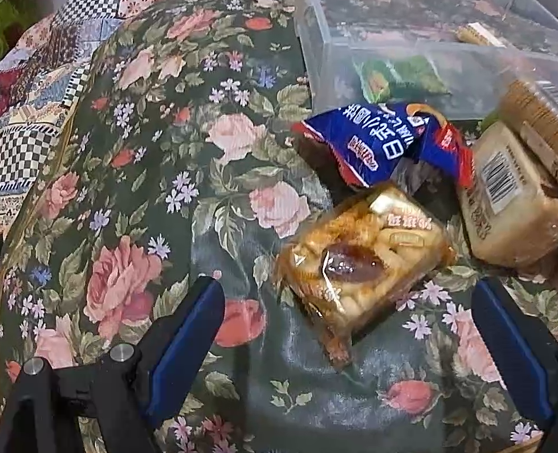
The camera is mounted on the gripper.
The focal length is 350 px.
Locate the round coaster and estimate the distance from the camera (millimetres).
can't see any round coaster
